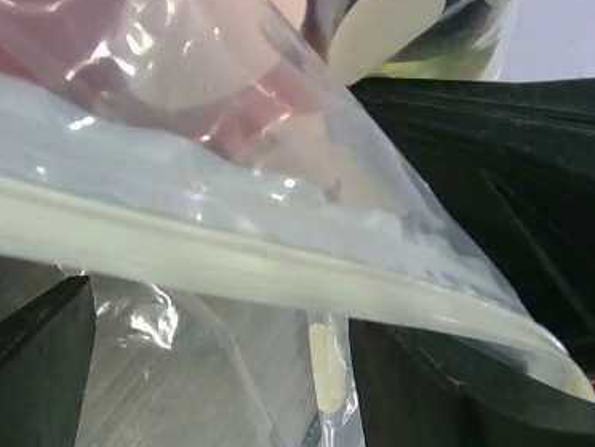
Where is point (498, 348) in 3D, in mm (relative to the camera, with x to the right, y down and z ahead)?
(32, 20, 106)

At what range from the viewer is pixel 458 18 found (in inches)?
5.62

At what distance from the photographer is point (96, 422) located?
17.4cm

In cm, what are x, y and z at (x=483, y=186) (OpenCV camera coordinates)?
(4.2, -0.8, 14.8)

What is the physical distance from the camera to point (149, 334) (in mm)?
197

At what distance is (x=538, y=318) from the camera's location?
0.164 metres

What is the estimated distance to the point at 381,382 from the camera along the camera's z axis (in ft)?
0.395

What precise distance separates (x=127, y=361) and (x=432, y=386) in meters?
0.120

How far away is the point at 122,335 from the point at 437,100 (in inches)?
4.34

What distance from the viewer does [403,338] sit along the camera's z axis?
0.358 ft

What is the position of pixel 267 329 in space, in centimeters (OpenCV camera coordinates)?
(-1.4, 4.8, 28.7)

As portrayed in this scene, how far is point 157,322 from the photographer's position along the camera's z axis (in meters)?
0.201

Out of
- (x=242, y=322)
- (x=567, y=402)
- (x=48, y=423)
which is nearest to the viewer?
(x=567, y=402)

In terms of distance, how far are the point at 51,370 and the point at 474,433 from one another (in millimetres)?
73

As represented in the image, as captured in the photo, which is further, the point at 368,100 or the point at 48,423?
the point at 368,100

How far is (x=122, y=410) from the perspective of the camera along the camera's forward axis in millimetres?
186

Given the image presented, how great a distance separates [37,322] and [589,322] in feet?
0.403

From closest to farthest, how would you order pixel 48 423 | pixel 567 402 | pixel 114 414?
pixel 567 402
pixel 48 423
pixel 114 414

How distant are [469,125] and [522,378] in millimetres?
67

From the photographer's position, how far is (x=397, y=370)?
10.9 cm

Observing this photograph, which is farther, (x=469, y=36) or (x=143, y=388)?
(x=143, y=388)

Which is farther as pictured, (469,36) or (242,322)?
(242,322)
